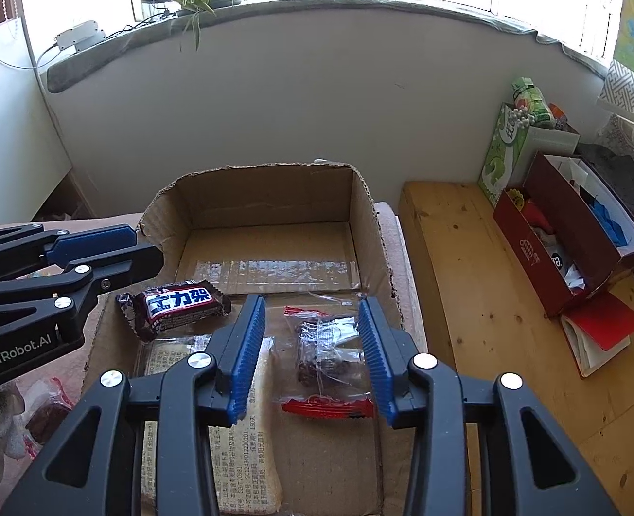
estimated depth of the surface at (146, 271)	5.3 inches
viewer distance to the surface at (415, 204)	26.3 inches
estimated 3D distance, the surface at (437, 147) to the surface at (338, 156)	9.7 inches
